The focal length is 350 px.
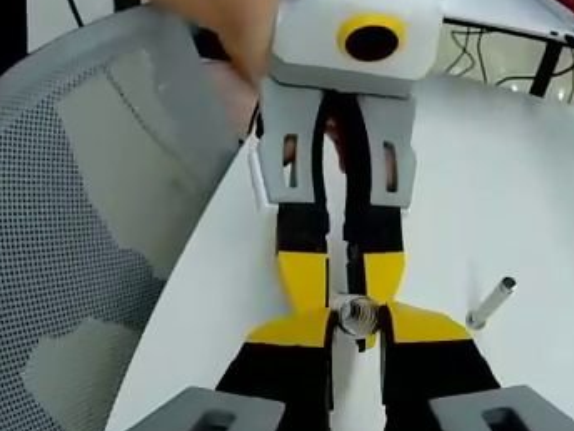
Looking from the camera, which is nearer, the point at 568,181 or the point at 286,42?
the point at 286,42

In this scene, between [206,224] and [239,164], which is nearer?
[206,224]

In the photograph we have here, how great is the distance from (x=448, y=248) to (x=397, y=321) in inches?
8.37

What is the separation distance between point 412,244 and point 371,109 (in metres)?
0.155

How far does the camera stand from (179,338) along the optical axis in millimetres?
234

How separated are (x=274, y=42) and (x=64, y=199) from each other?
18.6cm

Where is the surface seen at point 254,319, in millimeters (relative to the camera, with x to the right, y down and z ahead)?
(-25, 75, 245)

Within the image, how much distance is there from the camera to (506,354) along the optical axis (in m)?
0.213

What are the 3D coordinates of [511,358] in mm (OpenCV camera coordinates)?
(159, 116, 211)

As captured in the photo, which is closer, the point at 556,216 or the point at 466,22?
the point at 556,216

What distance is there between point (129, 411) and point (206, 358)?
0.071 m

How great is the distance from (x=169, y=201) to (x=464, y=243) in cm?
26.3

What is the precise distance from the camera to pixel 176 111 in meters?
0.300

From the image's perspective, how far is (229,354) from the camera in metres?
0.228

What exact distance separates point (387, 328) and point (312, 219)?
0.234 ft

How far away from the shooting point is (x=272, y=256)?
282 mm

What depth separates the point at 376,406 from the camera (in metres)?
0.201

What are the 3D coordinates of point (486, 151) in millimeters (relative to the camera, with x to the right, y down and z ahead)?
(239, -72, 371)

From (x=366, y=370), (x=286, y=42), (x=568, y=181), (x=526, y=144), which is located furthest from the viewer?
(x=526, y=144)

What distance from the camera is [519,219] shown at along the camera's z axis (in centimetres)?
30.0

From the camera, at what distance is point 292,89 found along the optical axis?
166mm

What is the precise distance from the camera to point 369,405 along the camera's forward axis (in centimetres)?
20.2

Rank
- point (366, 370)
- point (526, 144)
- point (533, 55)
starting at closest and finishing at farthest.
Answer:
point (366, 370) < point (526, 144) < point (533, 55)
